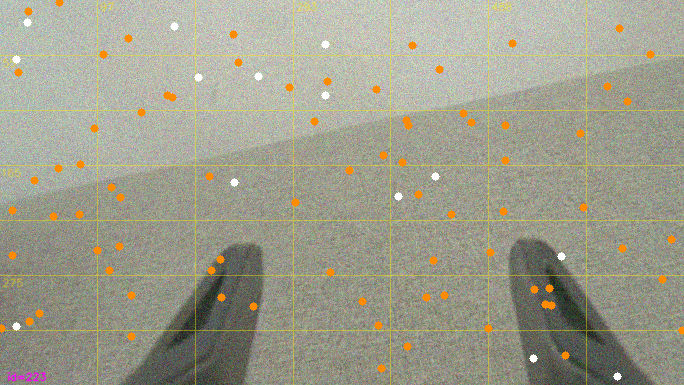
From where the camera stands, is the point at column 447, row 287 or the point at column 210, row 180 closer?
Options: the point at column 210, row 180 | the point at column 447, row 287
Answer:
the point at column 447, row 287
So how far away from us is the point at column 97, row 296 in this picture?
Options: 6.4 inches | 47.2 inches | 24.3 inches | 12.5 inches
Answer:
12.5 inches
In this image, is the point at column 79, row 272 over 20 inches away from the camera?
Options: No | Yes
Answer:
No
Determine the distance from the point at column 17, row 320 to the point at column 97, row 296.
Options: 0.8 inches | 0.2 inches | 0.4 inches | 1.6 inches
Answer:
1.6 inches
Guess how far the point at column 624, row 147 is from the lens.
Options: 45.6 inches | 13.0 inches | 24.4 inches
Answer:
13.0 inches
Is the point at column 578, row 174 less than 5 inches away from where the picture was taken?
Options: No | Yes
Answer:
No
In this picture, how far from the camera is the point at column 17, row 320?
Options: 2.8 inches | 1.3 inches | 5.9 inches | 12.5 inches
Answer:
12.5 inches
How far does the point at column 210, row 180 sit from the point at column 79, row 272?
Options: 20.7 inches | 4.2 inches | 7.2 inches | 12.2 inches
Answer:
4.2 inches
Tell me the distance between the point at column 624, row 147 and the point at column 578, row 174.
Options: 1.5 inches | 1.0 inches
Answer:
1.5 inches
